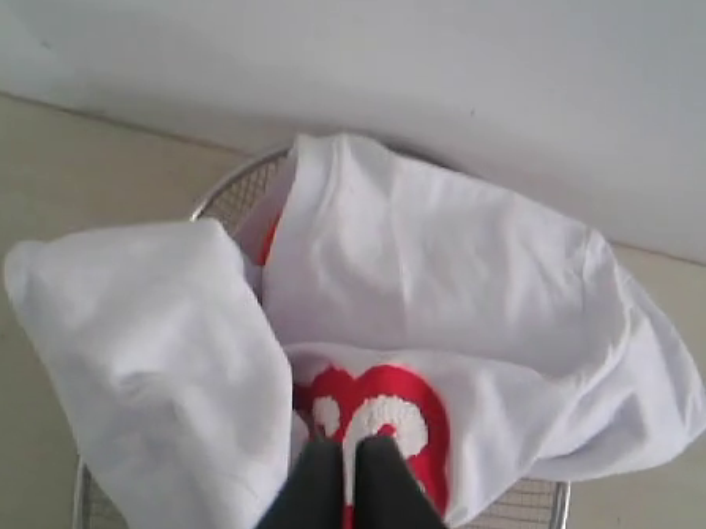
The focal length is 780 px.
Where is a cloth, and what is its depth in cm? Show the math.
Pixel: (146, 324)
Endpoints: (77, 438), (282, 353)
Size in the image = √((282 − 77)² + (438 − 353)²) = 222 px
Actual size ≈ 8.1 cm
Distance = focal length × actual size / size in the image = 780 × 8.1 / 222 = 28.5 cm
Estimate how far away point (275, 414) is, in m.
0.283
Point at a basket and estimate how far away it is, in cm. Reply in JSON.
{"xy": [525, 525], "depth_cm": 38.9}
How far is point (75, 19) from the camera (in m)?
0.371
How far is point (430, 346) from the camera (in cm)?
31.8
